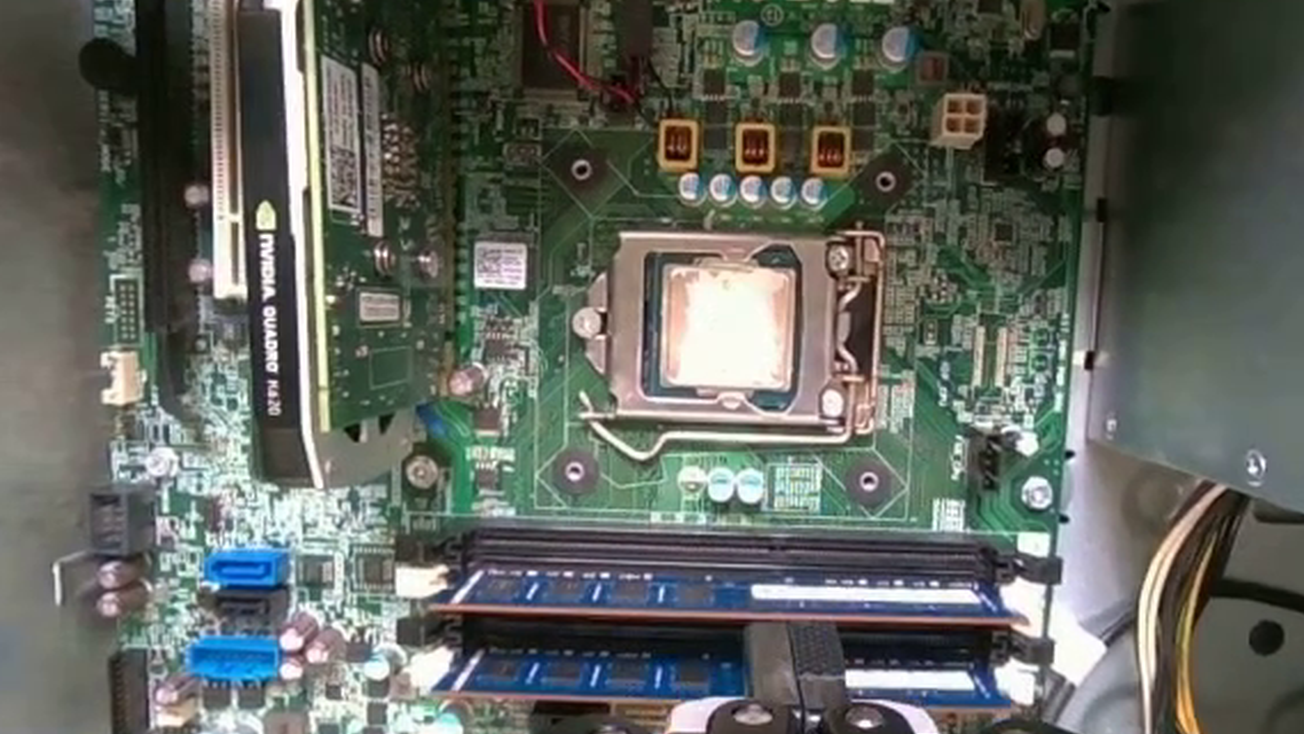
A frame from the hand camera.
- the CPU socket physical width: 1.9 inches
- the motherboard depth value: 8.8 inches
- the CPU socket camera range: 8.8 inches
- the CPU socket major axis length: 2.9 inches
